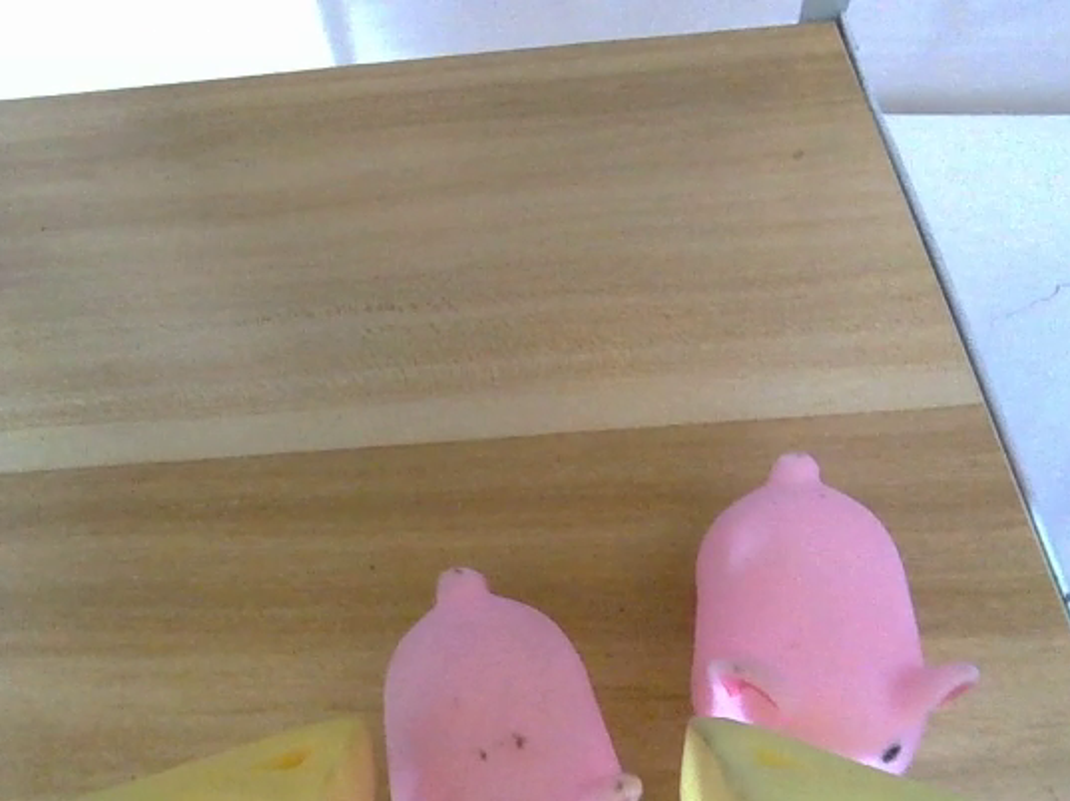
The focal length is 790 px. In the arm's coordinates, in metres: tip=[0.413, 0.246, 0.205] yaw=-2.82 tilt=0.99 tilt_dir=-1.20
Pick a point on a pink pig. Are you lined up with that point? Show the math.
Pink pig: pixel (511, 792)
Where the gripper would land, going straight down: (529, 758)
Offset right in the picture ≈ -0.002 m
Offset up in the picture ≈ -0.003 m
Picture right, in the arm's axes = (cos(yaw), sin(yaw)) = (cos(-2.82), sin(-2.82)) = (-0.949, -0.316)
Picture up, in the arm's axes = (-sin(yaw), cos(yaw)) = (0.316, -0.949)
Move = offset right × picture right + offset up × picture up = -0.002 × (-0.949, -0.316) + (-0.003) × (0.316, -0.949) = (0.001, 0.003) m
New position = tip + move = (0.413, 0.246) + (0.001, 0.003) = (0.414, 0.249) m
Length of the move = √(0.001² + 0.003²) = 0.003 m
Lined up (within 0.02 m)? 0.003 < 0.02, so yes
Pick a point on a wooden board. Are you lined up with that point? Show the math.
Wooden board: pixel (254, 353)
Where the gripper would land, going straight down: (529, 758)
Offset right in the picture ≈ -0.059 m
Offset up in the picture ≈ 0.084 m
Picture right, in the arm's axes = (cos(yaw), sin(yaw)) = (cos(-2.82), sin(-2.82)) = (-0.949, -0.316)
Picture up, in the arm's axes = (-sin(yaw), cos(yaw)) = (0.316, -0.949)
Move = offset right × picture right + offset up × picture up = -0.059 × (-0.949, -0.316) + 0.084 × (0.316, -0.949) = (0.083, -0.061) m
New position = tip + move = (0.413, 0.246) + (0.083, -0.061) = (0.496, 0.185) m
Length of the move = √(0.083² + (-0.061)²) = 0.103 m
Lined up (within 0.02 m)? 0.103 ≥ 0.02, so no
